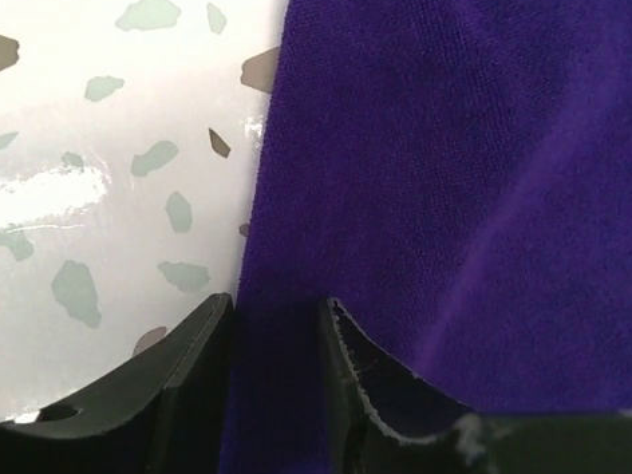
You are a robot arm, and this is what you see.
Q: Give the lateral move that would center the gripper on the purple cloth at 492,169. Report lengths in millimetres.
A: Roughly 63 millimetres to the right.
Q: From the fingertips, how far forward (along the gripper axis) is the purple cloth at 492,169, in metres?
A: 0.031 metres more.
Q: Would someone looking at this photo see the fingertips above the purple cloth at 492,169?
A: No.
